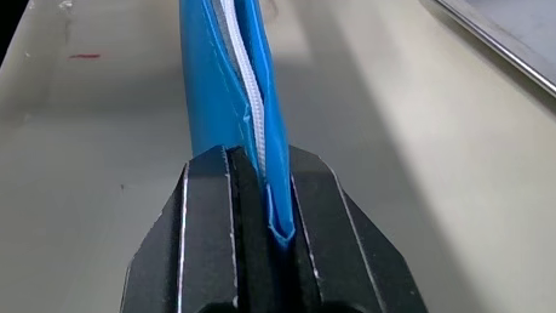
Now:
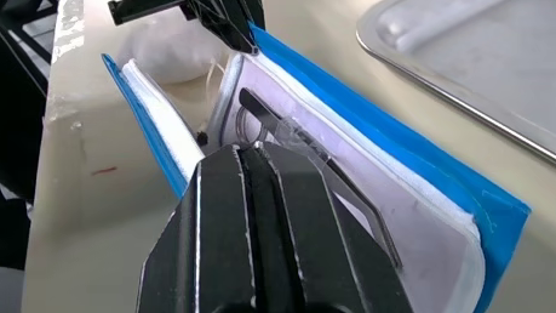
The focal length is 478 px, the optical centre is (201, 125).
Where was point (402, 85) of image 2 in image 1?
[445, 35]
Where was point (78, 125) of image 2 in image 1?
[68, 4]
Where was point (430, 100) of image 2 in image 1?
[475, 57]
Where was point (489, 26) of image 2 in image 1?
out of view
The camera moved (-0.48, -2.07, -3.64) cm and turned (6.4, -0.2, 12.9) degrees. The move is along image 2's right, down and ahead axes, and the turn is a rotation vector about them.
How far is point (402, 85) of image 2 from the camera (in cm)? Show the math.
Match in image 1: (445, 35)
Lens distortion: small
Without the rotation = (445, 35) rotated by (-6.4, 0.2, -12.9) degrees = (422, 38)
Disparity in y = 38 - 85 = -47 px
Pixels from centre = 38 - 125 = -87 px
Depth = (focal length · move down - pixels from centre · move ahead) / disparity = (478 · (-2.07) - (-87) · (-3.64)) / (-47) = (-989.46 - 316.68) / (-47) = -1306.14 / (-47) = 27.8 cm
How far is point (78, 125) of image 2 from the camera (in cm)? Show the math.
Match in image 1: (68, 4)
Lens distortion: small
Without the rotation = (68, 4) rotated by (-6.4, 0.2, -12.9) degrees = (55, 91)
Disparity in y = 91 - 125 = -34 px
Pixels from centre = 91 - 125 = -34 px
Depth = (focal length · move down - pixels from centre · move ahead) / disparity = (478 · (-2.07) - (-34) · (-3.64)) / (-34) = (-989.46 - 123.76) / (-34) = -1113.22 / (-34) = 32.7 cm
